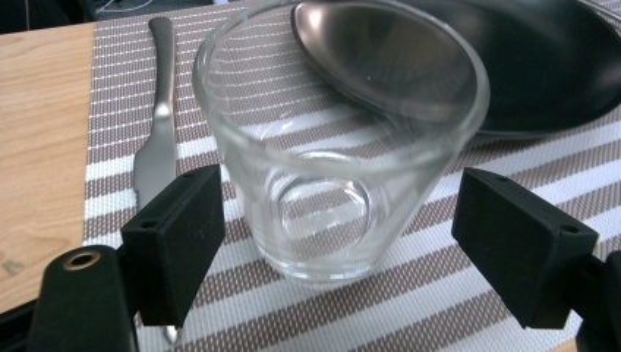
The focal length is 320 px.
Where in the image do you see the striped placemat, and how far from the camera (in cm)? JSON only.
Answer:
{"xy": [440, 292], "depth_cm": 13.1}

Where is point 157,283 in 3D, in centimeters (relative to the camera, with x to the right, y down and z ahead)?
(-3.3, 2.3, 6.8)

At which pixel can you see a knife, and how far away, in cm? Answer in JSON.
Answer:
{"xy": [157, 116], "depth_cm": 17.8}

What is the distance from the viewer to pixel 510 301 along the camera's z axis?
0.08 m

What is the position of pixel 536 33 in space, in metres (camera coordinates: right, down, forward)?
(0.164, -0.104, 0.229)

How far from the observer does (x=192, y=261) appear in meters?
0.08

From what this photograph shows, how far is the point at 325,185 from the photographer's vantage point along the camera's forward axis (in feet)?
0.52

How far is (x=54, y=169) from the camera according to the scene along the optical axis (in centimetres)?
16.3

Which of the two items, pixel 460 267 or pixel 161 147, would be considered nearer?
pixel 460 267

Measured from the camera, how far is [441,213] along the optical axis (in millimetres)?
153

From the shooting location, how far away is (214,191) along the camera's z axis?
9.0cm

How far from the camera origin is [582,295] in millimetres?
66

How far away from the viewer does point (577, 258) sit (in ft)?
0.22

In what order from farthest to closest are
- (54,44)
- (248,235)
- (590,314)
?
(54,44)
(248,235)
(590,314)

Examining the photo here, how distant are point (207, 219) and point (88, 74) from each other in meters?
0.19

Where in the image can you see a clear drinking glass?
[337,147]

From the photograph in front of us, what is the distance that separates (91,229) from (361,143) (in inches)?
5.47

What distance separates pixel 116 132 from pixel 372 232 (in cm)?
15.0

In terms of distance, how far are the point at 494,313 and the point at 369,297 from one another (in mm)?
50

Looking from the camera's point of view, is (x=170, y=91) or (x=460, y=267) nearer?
(x=460, y=267)
